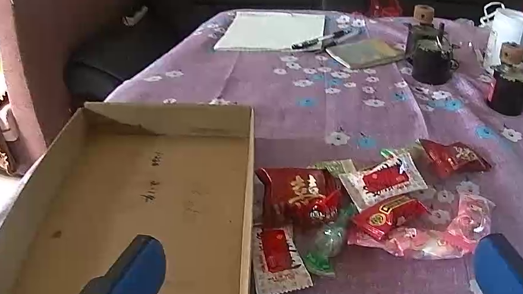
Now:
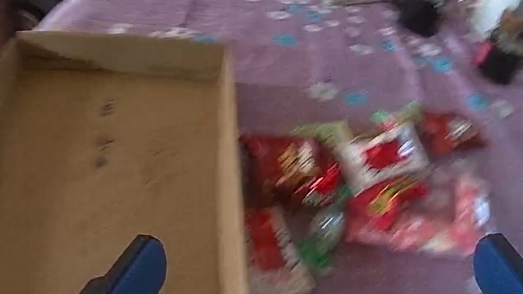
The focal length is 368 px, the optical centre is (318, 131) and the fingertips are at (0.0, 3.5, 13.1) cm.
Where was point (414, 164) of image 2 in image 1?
[413, 186]
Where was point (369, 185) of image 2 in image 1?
[370, 205]
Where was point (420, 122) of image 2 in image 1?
[422, 152]
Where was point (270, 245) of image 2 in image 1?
[278, 253]
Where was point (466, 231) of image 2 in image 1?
[460, 236]
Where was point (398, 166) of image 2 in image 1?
[397, 188]
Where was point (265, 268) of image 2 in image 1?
[272, 271]
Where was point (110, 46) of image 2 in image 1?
[158, 114]
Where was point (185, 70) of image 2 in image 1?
[220, 130]
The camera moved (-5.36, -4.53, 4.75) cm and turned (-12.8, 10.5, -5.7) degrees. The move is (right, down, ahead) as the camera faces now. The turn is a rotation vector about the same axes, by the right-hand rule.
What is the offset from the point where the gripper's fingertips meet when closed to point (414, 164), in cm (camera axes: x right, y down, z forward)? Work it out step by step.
In image 1: (413, 186)
Lens distortion: small
Without the rotation = (413, 186) rotated by (12.8, -10.5, 5.7) degrees = (341, 108)
Disparity in x = 341 - 414 = -73 px
Pixels from centre = 341 - 318 = 23 px
Depth = (focal length * move right - pixels from centre * move ahead) / disparity = (368 * (-5.36) - 23 * 4.75) / (-73) = (-1972.48 - 109.25) / (-73) = -2081.73 / (-73) = 28.5 cm
Right of the camera: about 7.6 cm
Down from the camera: about 2.7 cm
Offset = (right, down, depth) - fingertips = (7.6, 2.7, 28.5) - (0.0, 3.5, 13.1) = (7.6, -0.8, 15.4) cm
Between the fingers? no
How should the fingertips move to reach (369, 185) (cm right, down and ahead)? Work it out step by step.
In image 1: (370, 205)
Lens distortion: small
Without the rotation = (370, 205) rotated by (12.8, -10.5, 5.7) degrees = (298, 123)
Disparity in x = 298 - 369 = -71 px
Pixels from centre = 298 - 318 = -20 px
Depth = (focal length * move right - pixels from centre * move ahead) / disparity = (368 * (-5.36) - (-20) * 4.75) / (-71) = (-1972.48 - (-95)) / (-71) = -1877.48 / (-71) = 26.4 cm
Right of the camera = (x - centre x) * depth / focal length = (369 - 318) * 26.4 / 368 = 3.7 cm
Down from the camera = (y - centre y) * depth / focal length = (185 - 131) * 26.4 / 368 = 3.9 cm
Offset = (right, down, depth) - fingertips = (3.7, 3.9, 26.4) - (0.0, 3.5, 13.1) = (3.7, 0.4, 13.3) cm
Between the fingers? no
